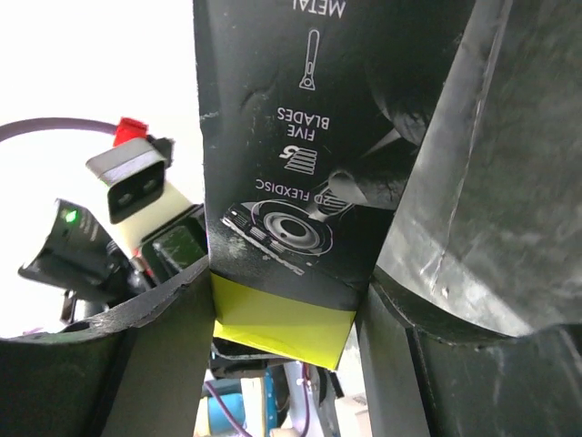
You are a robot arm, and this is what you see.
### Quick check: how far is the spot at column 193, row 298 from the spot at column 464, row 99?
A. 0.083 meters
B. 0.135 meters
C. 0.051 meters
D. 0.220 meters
B.

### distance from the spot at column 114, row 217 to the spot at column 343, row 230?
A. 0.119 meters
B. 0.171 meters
B.

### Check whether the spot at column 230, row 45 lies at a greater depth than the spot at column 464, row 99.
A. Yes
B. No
B.

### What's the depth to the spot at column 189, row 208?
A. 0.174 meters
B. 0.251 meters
B.

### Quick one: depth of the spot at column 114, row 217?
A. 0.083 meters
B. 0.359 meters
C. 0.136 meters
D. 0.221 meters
D.

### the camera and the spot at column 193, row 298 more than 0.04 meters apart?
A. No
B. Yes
B.

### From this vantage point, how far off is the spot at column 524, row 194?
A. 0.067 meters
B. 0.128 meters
B.

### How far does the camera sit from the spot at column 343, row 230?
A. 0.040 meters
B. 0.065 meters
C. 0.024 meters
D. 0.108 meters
D.

